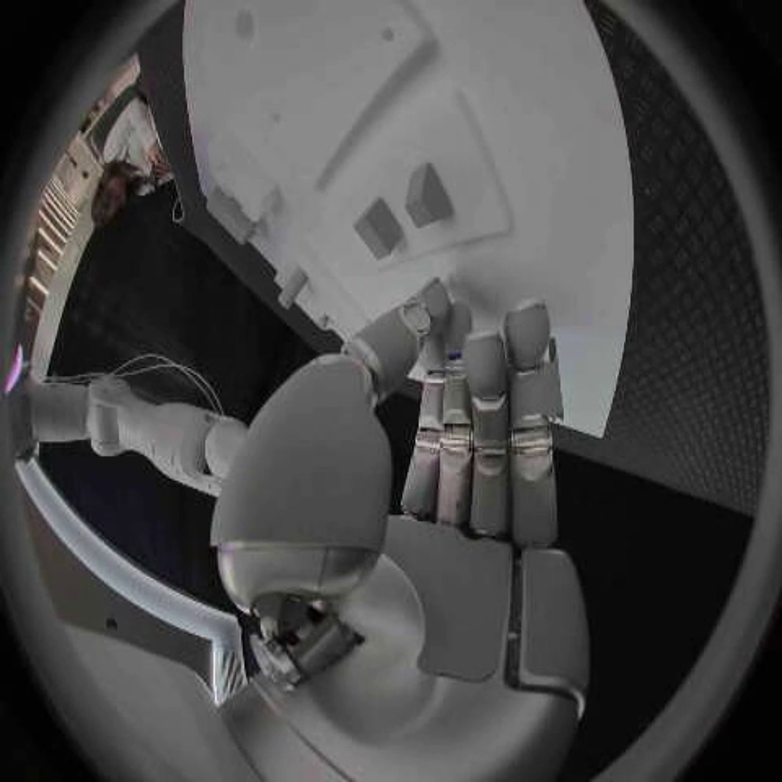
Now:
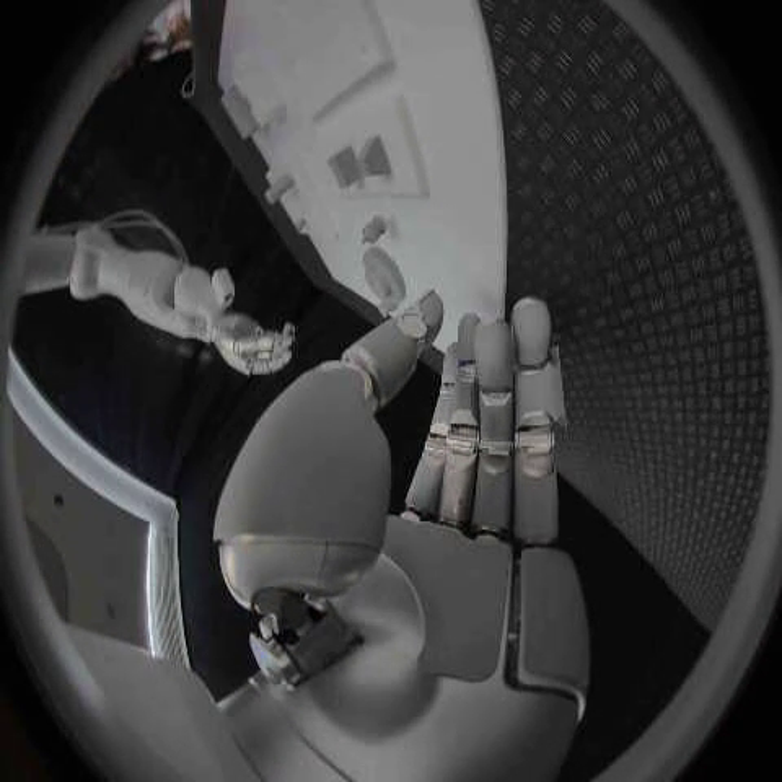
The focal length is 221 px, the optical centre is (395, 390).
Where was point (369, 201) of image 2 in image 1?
[419, 264]
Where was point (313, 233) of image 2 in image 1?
[339, 327]
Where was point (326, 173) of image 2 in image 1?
[351, 247]
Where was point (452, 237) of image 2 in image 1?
[550, 278]
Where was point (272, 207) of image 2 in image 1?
[289, 312]
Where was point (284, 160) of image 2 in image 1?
[290, 254]
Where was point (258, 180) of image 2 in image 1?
[268, 287]
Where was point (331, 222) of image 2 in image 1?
[361, 308]
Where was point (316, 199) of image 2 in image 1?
[338, 287]
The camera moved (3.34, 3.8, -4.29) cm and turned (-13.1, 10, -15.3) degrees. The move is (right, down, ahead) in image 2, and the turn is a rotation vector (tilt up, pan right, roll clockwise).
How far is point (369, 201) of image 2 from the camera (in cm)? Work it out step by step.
In image 1: (419, 264)
Lens distortion: too large to triangulate
Depth ~ 16.4 cm
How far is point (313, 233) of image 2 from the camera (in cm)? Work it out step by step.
In image 1: (339, 327)
Lens distortion: too large to triangulate
Depth ~ 31.7 cm
